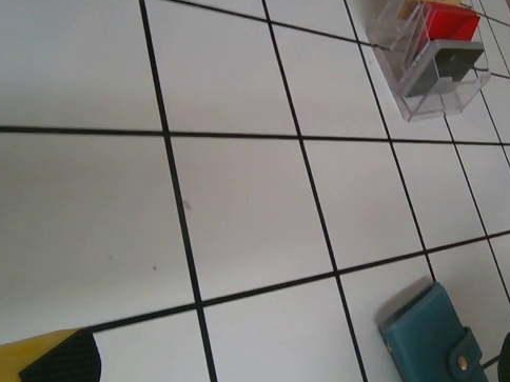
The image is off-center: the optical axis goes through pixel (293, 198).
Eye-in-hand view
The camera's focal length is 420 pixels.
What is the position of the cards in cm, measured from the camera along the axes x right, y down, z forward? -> (14.1, -16.0, 37.9)
